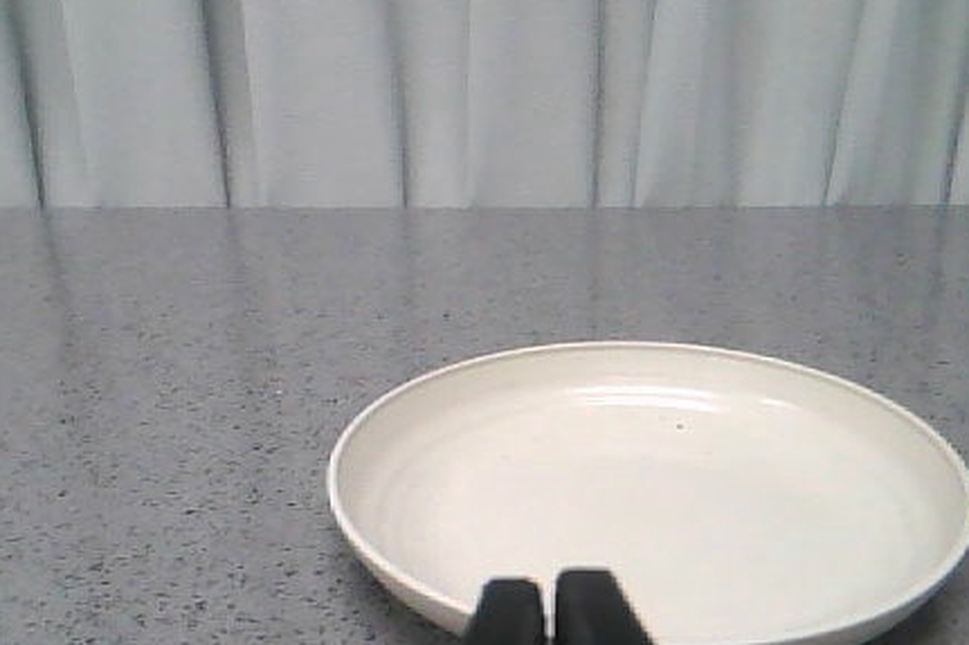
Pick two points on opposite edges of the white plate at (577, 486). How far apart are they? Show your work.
Actual span ≈ 19.0 cm
Endpoints: (340, 436), (956, 567)
Span in the image = √((956 − 340)² + (567 − 436)²) = 630 px
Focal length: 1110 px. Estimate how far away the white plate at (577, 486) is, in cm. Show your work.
Distance = focal length × actual span / span in the image = 1110 × 19.0 / 630 = 33.5 cm
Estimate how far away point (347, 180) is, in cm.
75.0
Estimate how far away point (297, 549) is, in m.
0.353
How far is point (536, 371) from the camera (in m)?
0.429
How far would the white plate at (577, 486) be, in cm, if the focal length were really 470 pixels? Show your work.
Distance = focal length × actual span / span in the image = 470 × 19.0 / 630 = 14.2 cm
